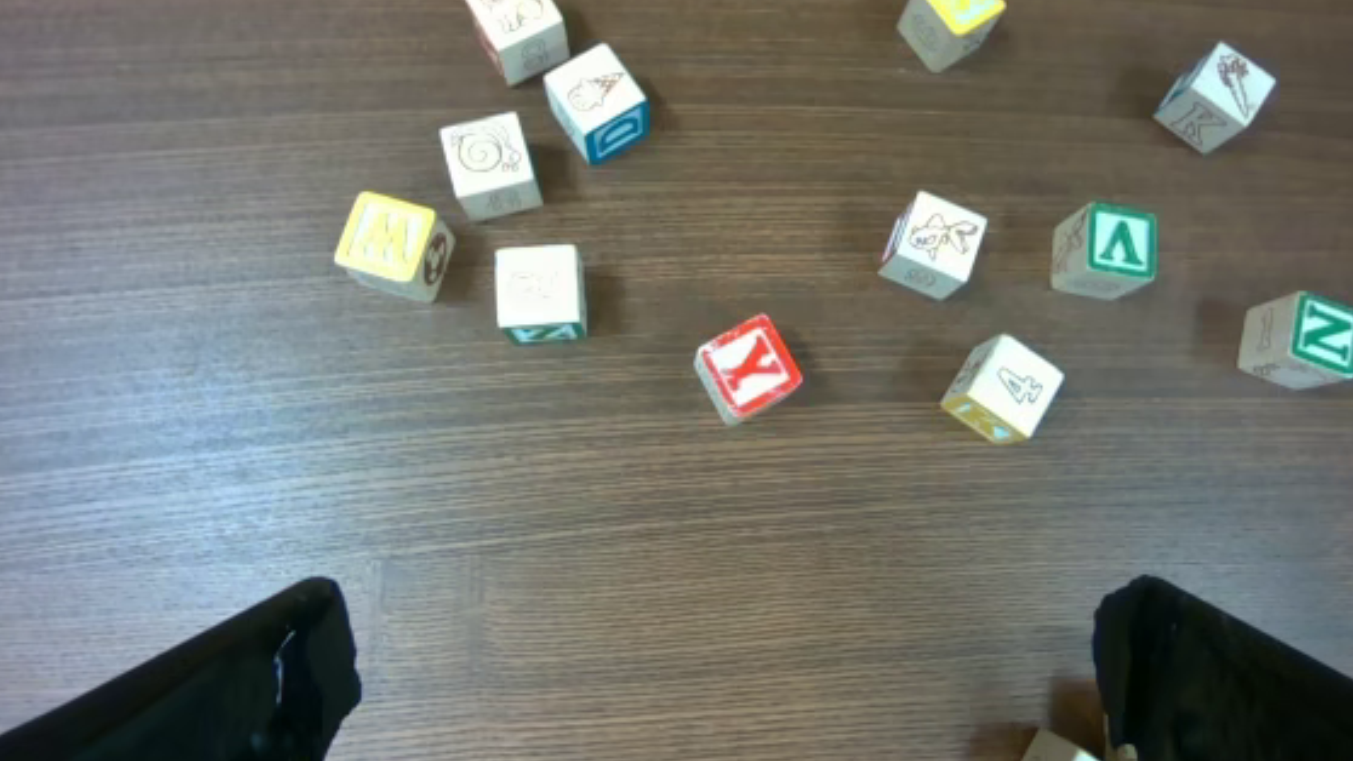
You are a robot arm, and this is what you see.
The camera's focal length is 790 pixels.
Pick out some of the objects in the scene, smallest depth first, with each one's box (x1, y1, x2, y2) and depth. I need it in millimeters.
- wooden letter block: [335, 191, 456, 303], 289 mm
- wooden letter block: [495, 245, 587, 344], 290 mm
- wooden letter block: [693, 315, 803, 424], 291 mm
- wooden letter block: [941, 334, 1064, 444], 299 mm
- wooden letter block: [439, 111, 543, 221], 300 mm
- wooden letter block: [880, 191, 987, 301], 309 mm
- wooden letter block: [546, 44, 650, 165], 310 mm
- wooden letter block: [1052, 201, 1157, 301], 317 mm
- wooden letter block: [1154, 44, 1275, 153], 339 mm

